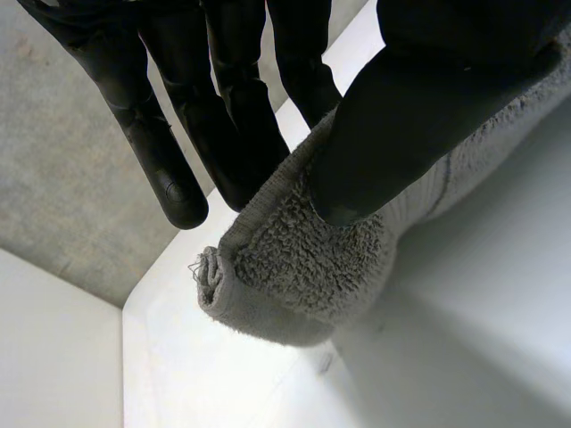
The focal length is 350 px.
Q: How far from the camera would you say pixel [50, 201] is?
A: It's roughly 660 mm from the lens.
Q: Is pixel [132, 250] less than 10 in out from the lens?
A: No
